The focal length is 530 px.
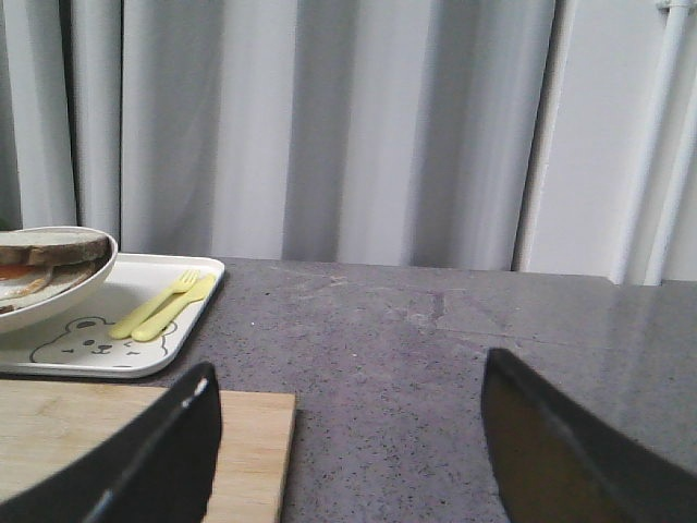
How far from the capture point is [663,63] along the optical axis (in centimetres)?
64.3

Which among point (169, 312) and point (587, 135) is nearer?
point (169, 312)

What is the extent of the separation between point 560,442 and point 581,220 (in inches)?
27.76

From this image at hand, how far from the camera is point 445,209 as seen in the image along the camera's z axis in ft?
2.479

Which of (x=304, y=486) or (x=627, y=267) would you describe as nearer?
(x=304, y=486)

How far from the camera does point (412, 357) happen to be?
510mm

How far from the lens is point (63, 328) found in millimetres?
518

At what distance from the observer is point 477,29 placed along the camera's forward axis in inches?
26.70

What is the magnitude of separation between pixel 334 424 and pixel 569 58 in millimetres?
521

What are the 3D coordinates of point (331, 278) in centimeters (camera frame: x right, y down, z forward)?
(-1.7, 3.8, 69.0)

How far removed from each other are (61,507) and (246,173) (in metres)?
0.701

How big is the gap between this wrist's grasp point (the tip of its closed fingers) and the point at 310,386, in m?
0.350

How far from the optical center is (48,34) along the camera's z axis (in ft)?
2.176

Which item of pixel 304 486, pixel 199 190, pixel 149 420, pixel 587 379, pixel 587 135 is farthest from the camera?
pixel 199 190

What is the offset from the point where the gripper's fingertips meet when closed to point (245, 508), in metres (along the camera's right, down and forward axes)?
(-0.060, 0.116, 0.191)

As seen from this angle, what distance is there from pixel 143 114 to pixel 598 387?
1.978 feet

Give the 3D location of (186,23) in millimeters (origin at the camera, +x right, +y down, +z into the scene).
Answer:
(-200, -284, 681)

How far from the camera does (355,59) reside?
694mm

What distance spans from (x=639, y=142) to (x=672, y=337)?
250 mm

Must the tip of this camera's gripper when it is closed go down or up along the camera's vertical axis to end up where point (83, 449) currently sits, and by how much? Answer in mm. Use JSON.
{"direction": "down", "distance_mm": 96}

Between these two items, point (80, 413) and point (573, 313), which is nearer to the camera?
point (80, 413)

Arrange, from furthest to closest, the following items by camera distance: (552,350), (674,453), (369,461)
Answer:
(552,350)
(674,453)
(369,461)

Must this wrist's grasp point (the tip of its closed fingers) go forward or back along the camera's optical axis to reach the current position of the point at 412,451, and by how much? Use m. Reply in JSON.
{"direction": "forward", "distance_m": 0.270}

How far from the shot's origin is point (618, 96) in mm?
670

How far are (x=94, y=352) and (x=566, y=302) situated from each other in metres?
0.524

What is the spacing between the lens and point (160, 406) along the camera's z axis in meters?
0.093

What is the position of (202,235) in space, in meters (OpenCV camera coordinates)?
(-0.211, -0.020, 0.792)
